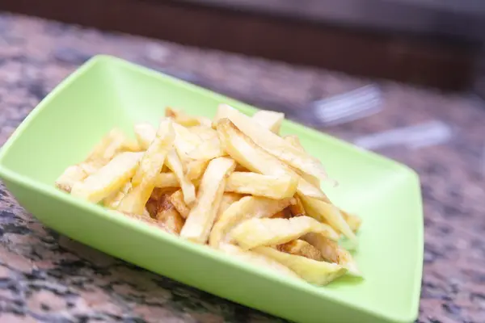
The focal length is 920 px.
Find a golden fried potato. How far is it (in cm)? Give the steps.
Pixel: (272, 142)
Edge pixels: (218, 107), (326, 177)
Span in the image = √((326 − 218)² + (177 − 107)²) = 129 px
True span ≈ 7.2 cm
Distance from the camera = focal length × true span ÷ span in the image = 920 × 7.2 ÷ 129 = 51.3 cm
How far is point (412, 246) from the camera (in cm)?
53.1
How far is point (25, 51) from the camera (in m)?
0.72
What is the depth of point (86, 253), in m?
0.49
